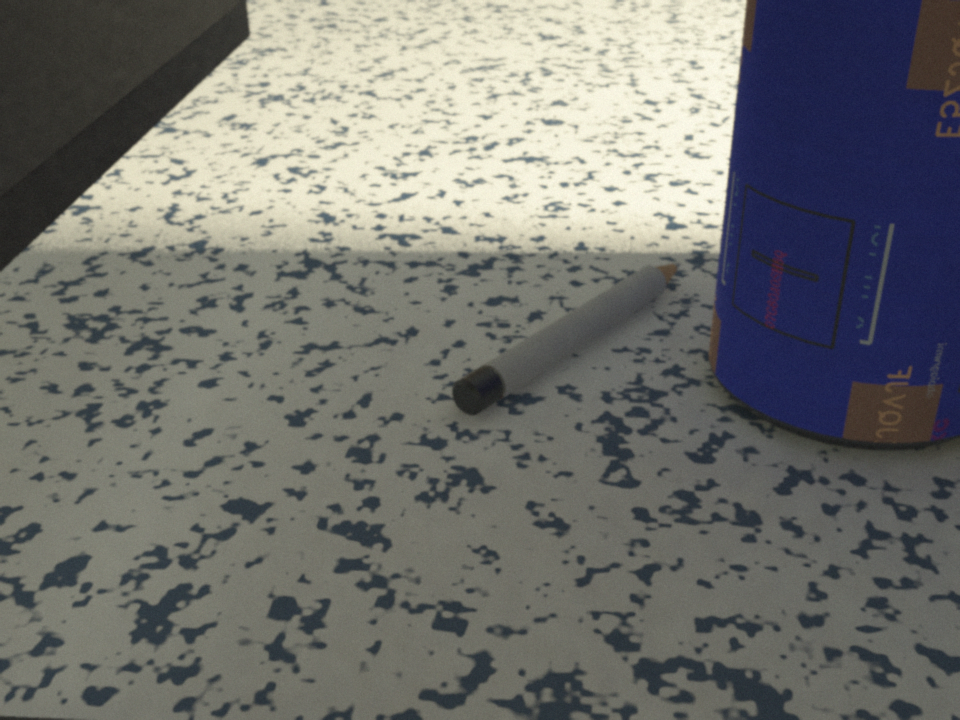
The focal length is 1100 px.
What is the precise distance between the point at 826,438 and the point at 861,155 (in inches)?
2.73

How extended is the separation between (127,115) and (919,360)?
0.587 ft

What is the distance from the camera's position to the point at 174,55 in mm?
252

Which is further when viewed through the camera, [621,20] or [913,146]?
[621,20]

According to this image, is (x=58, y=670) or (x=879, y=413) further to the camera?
(x=879, y=413)

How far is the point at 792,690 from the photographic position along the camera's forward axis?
0.644ft

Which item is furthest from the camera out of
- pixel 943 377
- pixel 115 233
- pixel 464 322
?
pixel 115 233

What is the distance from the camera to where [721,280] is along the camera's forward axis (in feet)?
0.904

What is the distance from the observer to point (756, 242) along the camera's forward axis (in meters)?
0.255

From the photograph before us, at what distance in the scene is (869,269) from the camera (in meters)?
0.238

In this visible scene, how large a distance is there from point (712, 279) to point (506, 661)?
7.05 inches

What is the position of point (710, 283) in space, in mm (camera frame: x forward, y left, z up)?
(345, -72, 24)

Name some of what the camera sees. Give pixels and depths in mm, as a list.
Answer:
- pen (559,339): 295 mm

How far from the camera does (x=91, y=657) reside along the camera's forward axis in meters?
0.205

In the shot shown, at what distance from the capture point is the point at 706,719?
0.191m

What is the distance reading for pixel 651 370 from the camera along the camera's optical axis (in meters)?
0.297

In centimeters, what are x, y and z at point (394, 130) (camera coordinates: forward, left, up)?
(48.5, 3.8, 10.1)

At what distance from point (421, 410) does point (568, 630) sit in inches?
3.39
